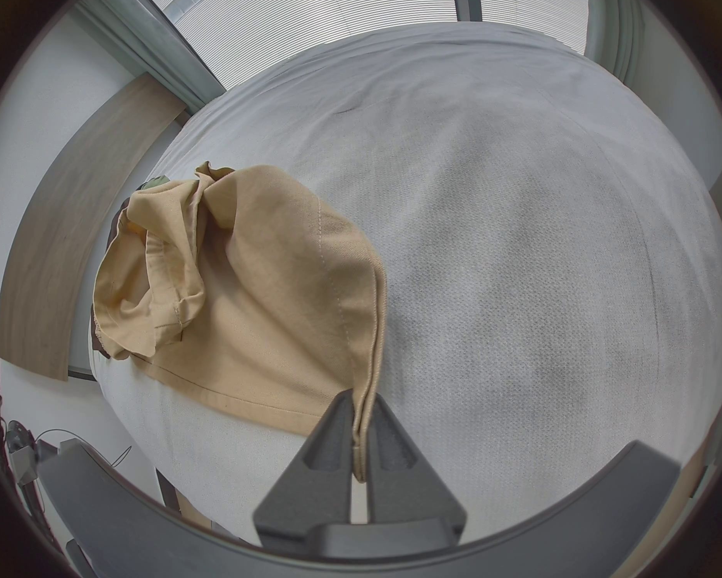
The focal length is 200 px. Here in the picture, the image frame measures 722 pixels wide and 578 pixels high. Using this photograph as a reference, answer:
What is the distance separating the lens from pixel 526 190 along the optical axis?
0.338 ft

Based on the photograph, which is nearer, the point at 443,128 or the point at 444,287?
the point at 444,287

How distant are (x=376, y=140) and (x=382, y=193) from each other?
7.0cm

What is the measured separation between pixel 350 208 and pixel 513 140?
0.15 m

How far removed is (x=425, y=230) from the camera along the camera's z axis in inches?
4.56

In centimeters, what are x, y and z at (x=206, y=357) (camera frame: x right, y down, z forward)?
(-12.6, 5.6, 13.4)

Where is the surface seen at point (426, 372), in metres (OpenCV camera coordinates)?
(0.033, 0.042, 0.095)

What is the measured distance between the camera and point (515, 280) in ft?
0.31

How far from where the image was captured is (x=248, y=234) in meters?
0.11

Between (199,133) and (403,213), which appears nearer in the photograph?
(403,213)

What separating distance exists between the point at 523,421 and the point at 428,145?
0.20 meters

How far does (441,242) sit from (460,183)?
50 mm

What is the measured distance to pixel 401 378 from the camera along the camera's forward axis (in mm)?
98

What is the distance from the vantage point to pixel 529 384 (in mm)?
78

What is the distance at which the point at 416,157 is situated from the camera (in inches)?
5.40

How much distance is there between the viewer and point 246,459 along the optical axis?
10.7 centimetres

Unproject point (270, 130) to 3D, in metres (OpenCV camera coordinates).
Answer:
(-0.135, -0.235, 0.234)

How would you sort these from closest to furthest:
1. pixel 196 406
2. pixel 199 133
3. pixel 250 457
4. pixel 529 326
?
pixel 529 326, pixel 250 457, pixel 196 406, pixel 199 133

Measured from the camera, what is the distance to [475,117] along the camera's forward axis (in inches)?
5.25

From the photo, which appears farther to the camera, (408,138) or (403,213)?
(408,138)

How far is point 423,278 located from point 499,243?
5.0cm

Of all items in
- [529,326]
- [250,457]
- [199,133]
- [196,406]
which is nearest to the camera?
[529,326]

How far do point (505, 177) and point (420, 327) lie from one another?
11.9 centimetres
